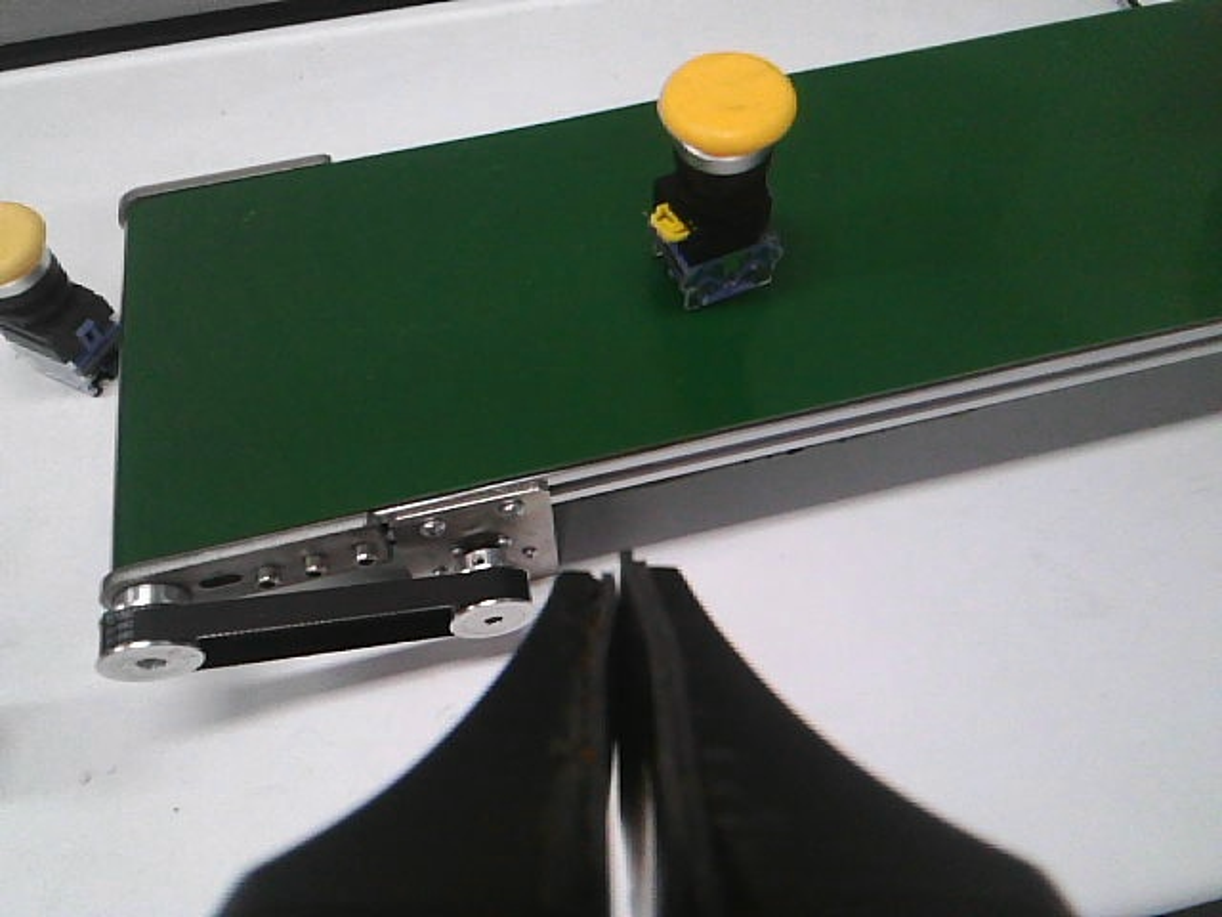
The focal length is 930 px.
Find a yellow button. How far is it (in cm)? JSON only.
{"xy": [728, 104], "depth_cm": 26.2}
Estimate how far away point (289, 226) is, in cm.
34.3
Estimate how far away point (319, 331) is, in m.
0.32
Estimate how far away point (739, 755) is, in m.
0.07
